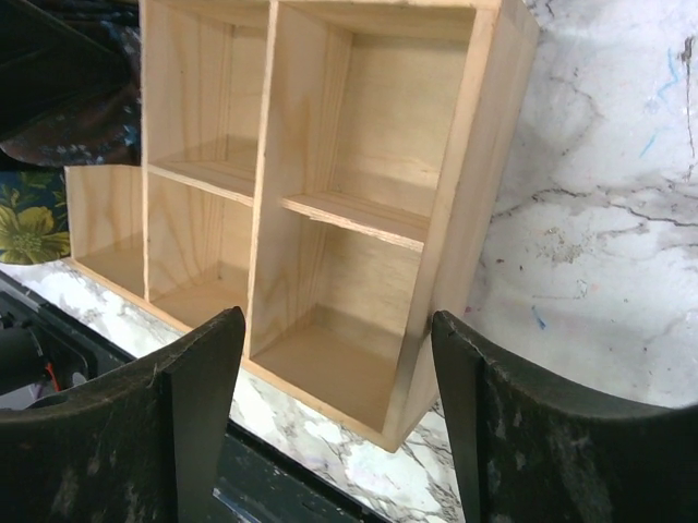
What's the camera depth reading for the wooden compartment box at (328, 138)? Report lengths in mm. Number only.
196
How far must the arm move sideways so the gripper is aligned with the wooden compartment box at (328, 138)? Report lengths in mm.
left 5
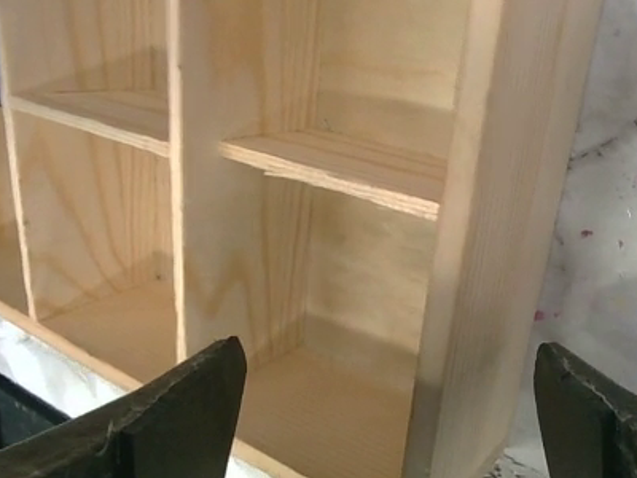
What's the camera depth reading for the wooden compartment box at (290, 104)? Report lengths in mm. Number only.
175
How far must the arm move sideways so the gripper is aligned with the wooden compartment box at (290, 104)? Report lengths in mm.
left 28
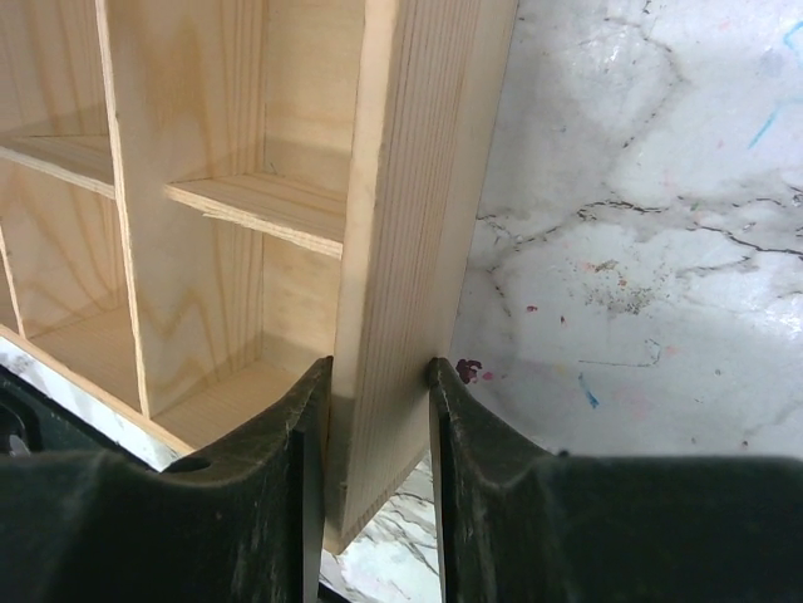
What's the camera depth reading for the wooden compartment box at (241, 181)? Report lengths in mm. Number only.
150
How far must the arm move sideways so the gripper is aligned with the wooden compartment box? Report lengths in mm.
left 44
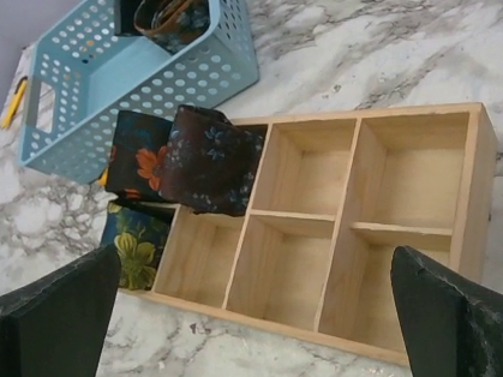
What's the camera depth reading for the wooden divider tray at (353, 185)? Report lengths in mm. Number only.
315
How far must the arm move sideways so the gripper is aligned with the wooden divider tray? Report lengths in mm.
right 62
